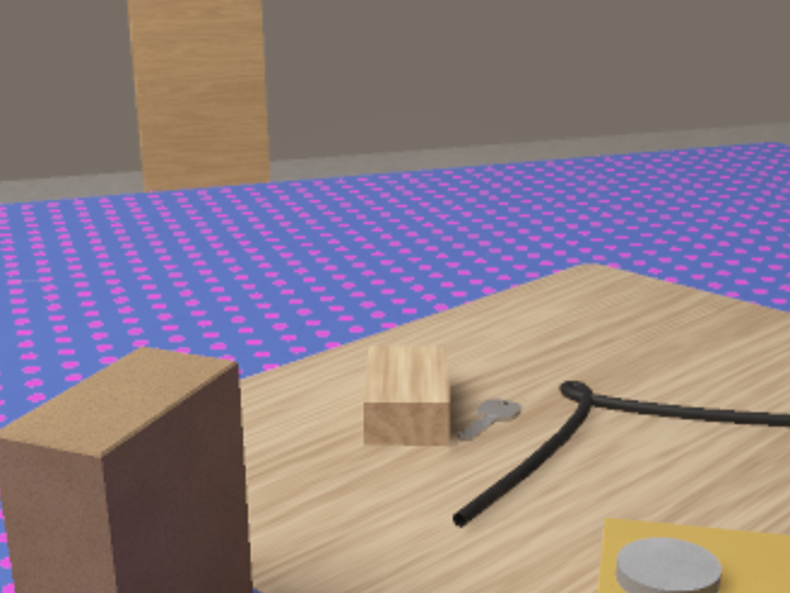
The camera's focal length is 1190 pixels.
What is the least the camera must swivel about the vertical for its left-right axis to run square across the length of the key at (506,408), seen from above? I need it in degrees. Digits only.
31
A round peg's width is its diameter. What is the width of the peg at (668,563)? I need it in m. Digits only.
0.035
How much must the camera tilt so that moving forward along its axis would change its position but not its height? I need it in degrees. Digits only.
18
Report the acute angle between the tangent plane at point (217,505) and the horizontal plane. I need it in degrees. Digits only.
90
